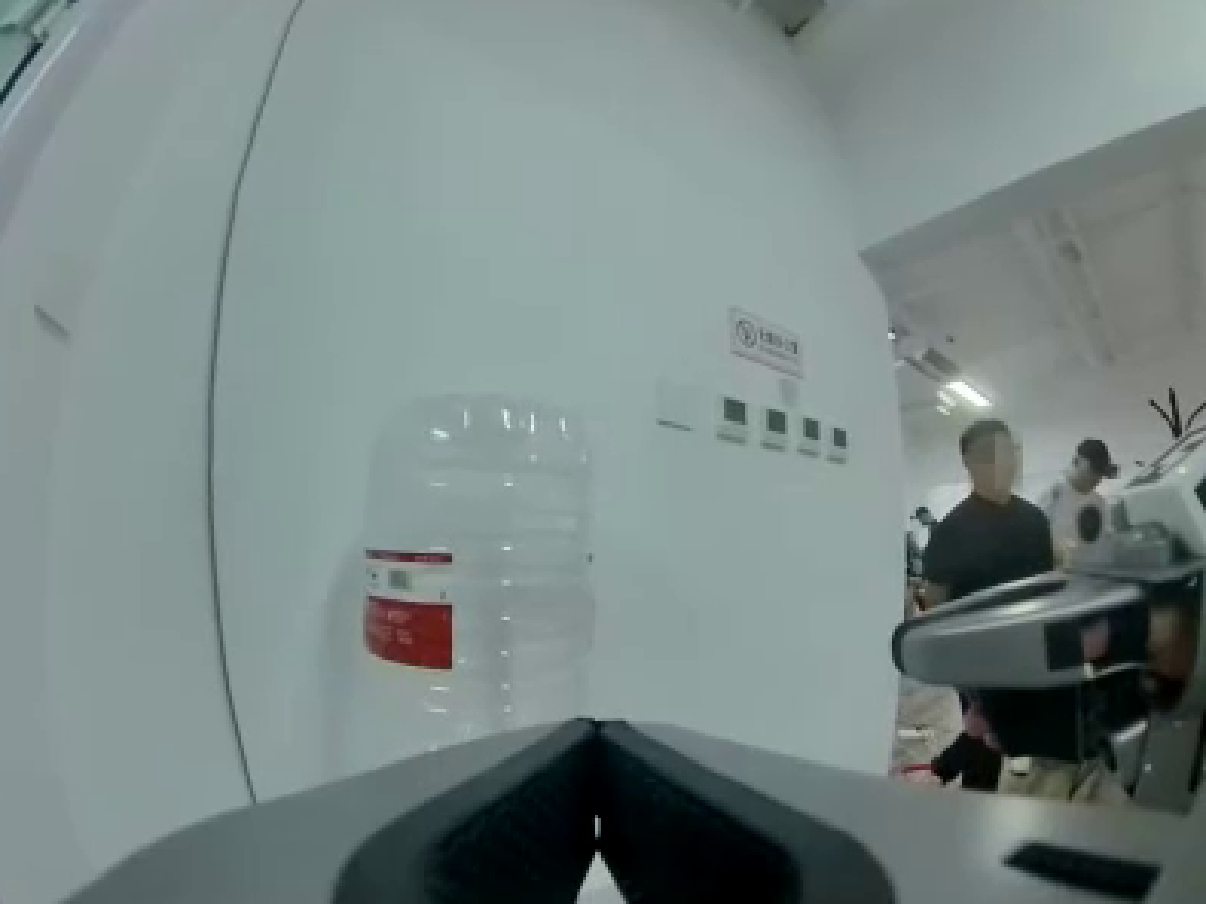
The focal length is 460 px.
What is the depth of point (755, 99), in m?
1.130
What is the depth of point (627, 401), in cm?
82.4
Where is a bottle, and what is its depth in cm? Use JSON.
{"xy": [474, 560], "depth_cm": 39.0}
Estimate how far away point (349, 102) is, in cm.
60.7
